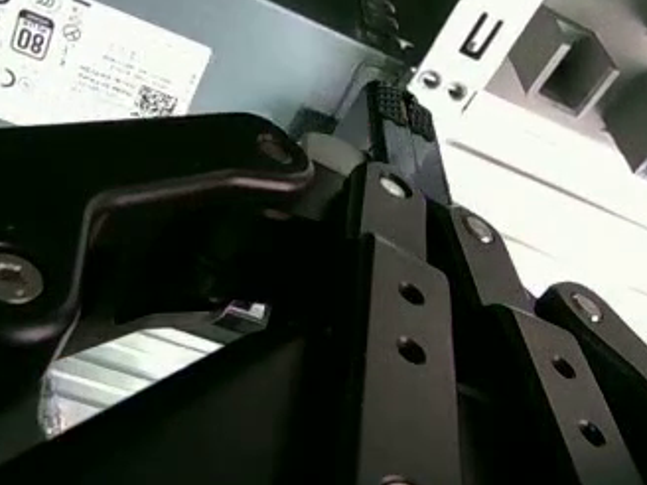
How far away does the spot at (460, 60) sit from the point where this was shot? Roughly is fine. 18 cm
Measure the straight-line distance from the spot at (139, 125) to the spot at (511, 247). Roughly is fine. 36 cm
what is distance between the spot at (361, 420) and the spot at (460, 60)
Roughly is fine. 13 cm
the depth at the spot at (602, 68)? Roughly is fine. 33 cm
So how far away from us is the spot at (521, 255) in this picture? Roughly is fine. 45 cm
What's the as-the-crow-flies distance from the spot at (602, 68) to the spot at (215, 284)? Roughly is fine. 27 cm
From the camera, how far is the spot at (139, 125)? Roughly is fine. 10 cm
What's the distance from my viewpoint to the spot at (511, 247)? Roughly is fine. 44 cm
